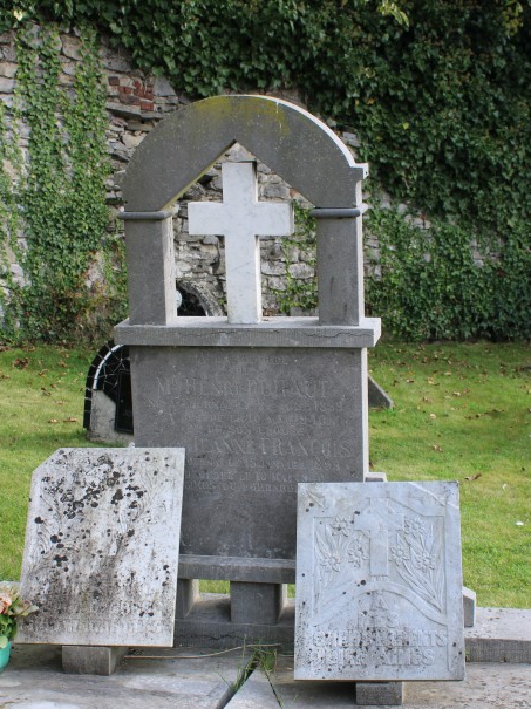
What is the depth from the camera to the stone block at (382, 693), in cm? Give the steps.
Edge pixels: (355, 693), (403, 693)
Real size across the line of sight: about 18.2 cm
Apparent size = 403 - 355 = 48 px
Focal length: about 1050 px
Distance = focal length * real size / apparent size = 1050 * 18.2 / 48 = 398.1 cm
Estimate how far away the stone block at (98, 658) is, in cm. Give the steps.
Edge pixels: (60, 648), (128, 650)
Real size across the line of sight: about 27.5 cm
Apparent size = sqrt((128 - 60)^2 + (650 - 648)^2) = 68 px
Distance = focal length * real size / apparent size = 1050 * 27.5 / 68 = 424.6 cm
